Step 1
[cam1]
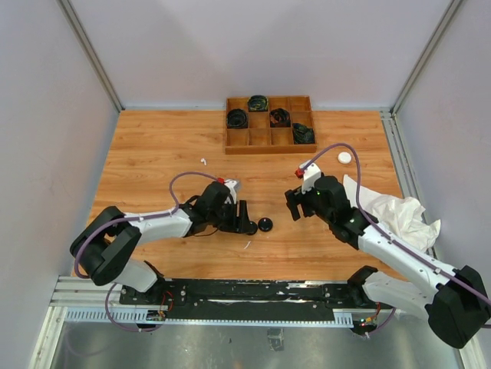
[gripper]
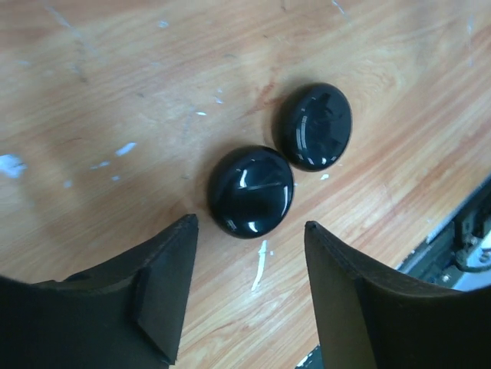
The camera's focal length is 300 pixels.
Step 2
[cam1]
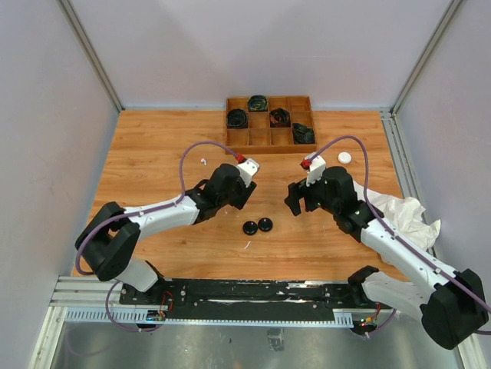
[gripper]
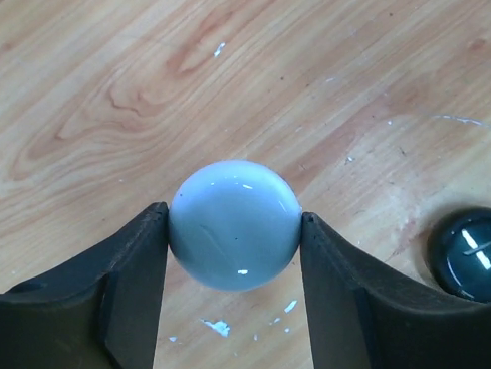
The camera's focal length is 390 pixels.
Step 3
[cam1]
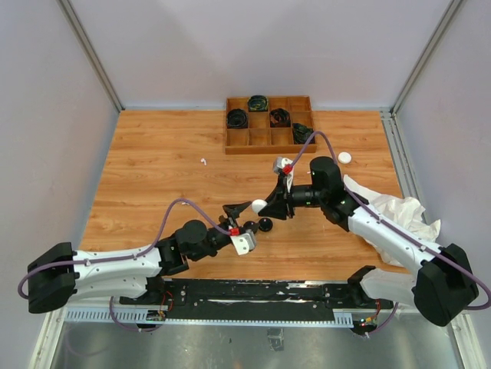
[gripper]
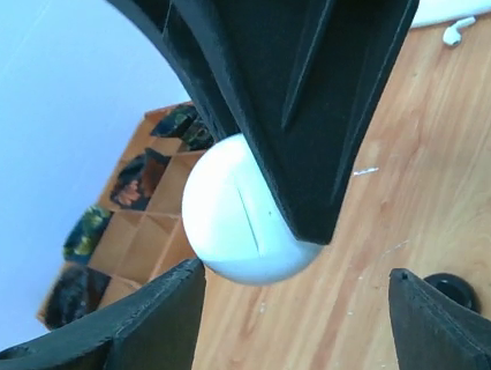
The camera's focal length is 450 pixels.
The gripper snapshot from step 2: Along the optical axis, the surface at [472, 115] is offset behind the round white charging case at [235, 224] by 81 mm.
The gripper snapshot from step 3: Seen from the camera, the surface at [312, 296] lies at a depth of 372 mm.
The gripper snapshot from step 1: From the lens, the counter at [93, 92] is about 116 mm away.
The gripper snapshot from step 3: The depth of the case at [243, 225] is 136 mm.
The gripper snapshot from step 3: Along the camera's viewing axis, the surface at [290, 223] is 132 mm out.
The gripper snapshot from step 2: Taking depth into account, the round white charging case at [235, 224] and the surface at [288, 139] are 101 mm apart.
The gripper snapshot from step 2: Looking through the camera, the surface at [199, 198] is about 132 mm away.
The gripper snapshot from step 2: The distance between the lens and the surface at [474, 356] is 46 mm.
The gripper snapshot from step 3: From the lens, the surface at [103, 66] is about 719 mm away.
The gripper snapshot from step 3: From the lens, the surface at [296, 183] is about 131 mm away.
